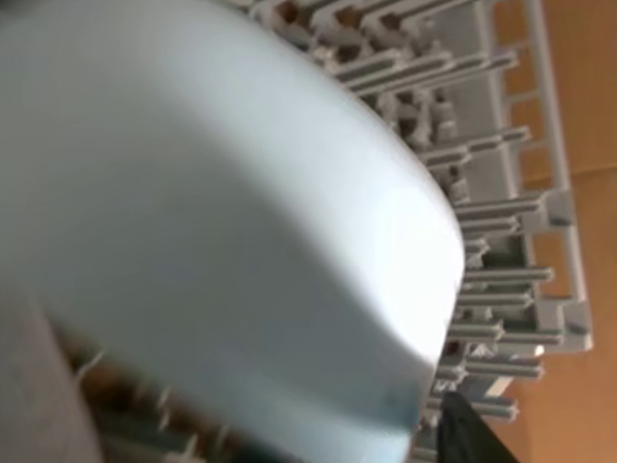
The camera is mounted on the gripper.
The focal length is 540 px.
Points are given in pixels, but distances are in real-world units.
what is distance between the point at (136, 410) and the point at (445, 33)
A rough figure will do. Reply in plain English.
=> The segment joining the point at (136, 410) and the point at (445, 33) has a length of 362 millimeters.
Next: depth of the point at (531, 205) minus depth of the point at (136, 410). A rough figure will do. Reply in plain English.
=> The additional distance from the camera to the point at (531, 205), beyond the point at (136, 410), is 199 millimeters.
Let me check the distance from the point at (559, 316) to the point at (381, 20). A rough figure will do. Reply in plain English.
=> The actual distance between the point at (559, 316) and the point at (381, 20) is close to 283 millimeters.
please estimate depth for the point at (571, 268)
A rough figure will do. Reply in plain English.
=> The distance from the camera to the point at (571, 268) is 429 millimeters.
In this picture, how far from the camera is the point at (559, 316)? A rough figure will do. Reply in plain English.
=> The depth at the point at (559, 316) is 440 millimeters.
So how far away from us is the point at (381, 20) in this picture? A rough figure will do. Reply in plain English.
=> Along the camera's viewing axis, the point at (381, 20) is 377 millimeters out.
